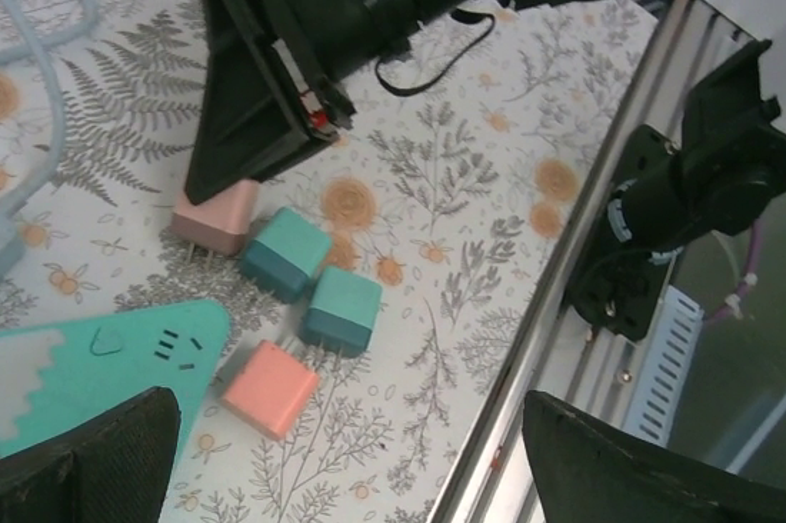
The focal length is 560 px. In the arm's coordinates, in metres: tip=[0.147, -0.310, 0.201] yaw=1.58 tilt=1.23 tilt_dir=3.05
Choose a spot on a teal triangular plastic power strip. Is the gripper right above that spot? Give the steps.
Teal triangular plastic power strip: at (92, 369)
Going straight down, the gripper lands at: (262, 470)
Error right in the image: about -0.093 m
Error up in the image: about 0.042 m
Image right, in the arm's axes = (cos(yaw), sin(yaw)) = (cos(1.58), sin(1.58)) = (-0.009, 1.000)
Image up, in the arm's axes = (-sin(yaw), cos(yaw)) = (-1.000, -0.009)
Move = error right * image right + error up * image up = -0.093 * (-0.009, 1.000) + 0.042 * (-1.000, -0.009) = (-0.041, -0.093) m
Target = tip + move = (0.147, -0.310) + (-0.041, -0.093) = (0.106, -0.403) m
Distance to move = sqrt((-0.041)^2 + (-0.093)^2) = 0.102 m
Lined up (within 0.02 m)? 0.102 >= 0.02, so no
